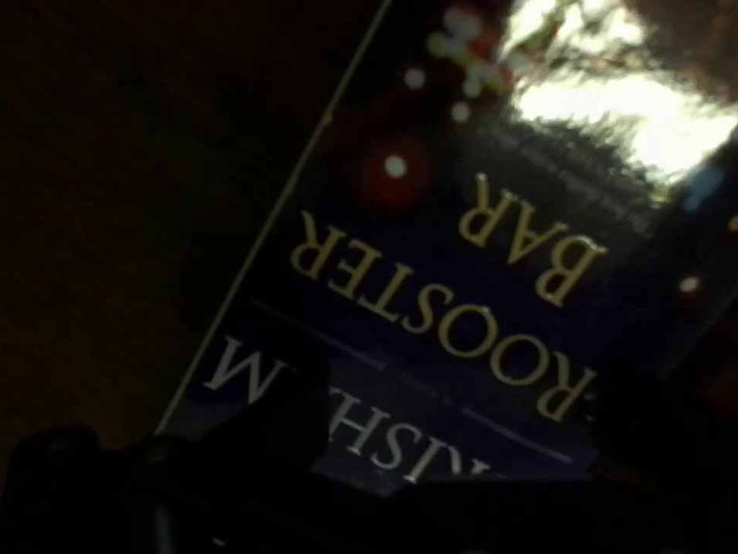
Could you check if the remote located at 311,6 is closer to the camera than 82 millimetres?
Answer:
I'd need a view that shows the remote, and this one doesn't.
